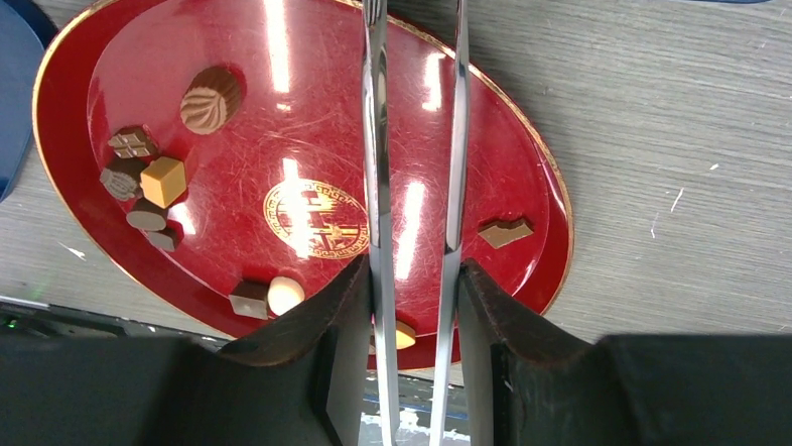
**Nearest to the fingers out of the blue lid @ (27, 29) and the red plate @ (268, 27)?**
The red plate.

